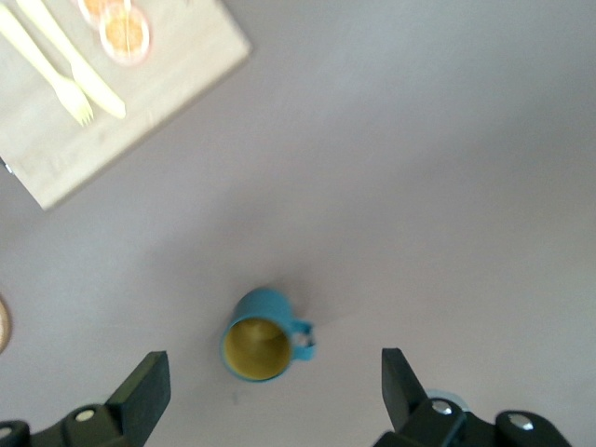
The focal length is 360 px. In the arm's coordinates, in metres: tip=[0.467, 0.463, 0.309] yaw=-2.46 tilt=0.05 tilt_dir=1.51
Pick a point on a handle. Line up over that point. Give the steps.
Handle: pixel (48, 70)
Going straight down, the gripper lands at: (296, 235)
Gap right in the image ~ -0.283 m
Gap up in the image ~ 0.204 m
Image right, in the arm's axes = (cos(yaw), sin(yaw)) = (cos(-2.46), sin(-2.46)) = (-0.777, -0.630)
Image up, in the arm's axes = (-sin(yaw), cos(yaw)) = (0.630, -0.777)
Move = gap right * image right + gap up * image up = -0.283 * (-0.777, -0.630) + 0.204 * (0.630, -0.777) = (0.348, 0.020) m
New position = tip + move = (0.467, 0.463) + (0.348, 0.020) = (0.815, 0.483) m
Distance to move = sqrt(0.348**2 + 0.020**2) = 0.349 m
Lined up to begin with (within 0.02 m)? 0.349 >= 0.02, so no
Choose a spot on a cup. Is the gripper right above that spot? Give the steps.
Cup: pixel (264, 337)
Going straight down, the gripper lands at: (296, 235)
Gap right in the image ~ -0.044 m
Gap up in the image ~ -0.127 m
Image right, in the arm's axes = (cos(yaw), sin(yaw)) = (cos(-2.46), sin(-2.46)) = (-0.777, -0.630)
Image up, in the arm's axes = (-sin(yaw), cos(yaw)) = (0.630, -0.777)
Move = gap right * image right + gap up * image up = -0.044 * (-0.777, -0.630) + (-0.127) * (0.630, -0.777) = (-0.046, 0.126) m
New position = tip + move = (0.467, 0.463) + (-0.046, 0.126) = (0.421, 0.589) m
Distance to move = sqrt((-0.046)**2 + 0.126**2) = 0.134 m
Lined up (within 0.02 m)? 0.134 >= 0.02, so no
